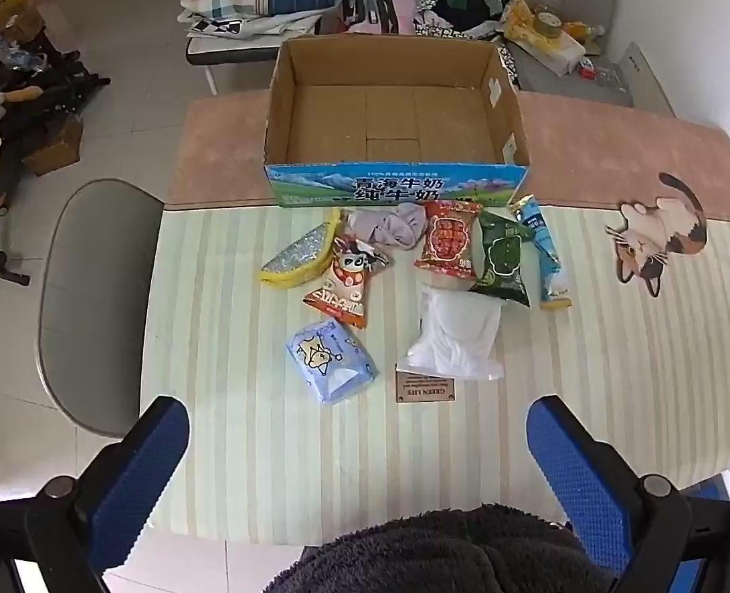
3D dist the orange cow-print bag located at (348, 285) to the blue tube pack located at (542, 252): 272 mm.
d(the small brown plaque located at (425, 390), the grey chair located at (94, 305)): 440 mm.
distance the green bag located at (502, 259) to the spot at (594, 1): 1142 mm.
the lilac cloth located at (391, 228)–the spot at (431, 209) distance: 66 mm.
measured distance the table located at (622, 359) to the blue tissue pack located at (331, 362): 406 mm.
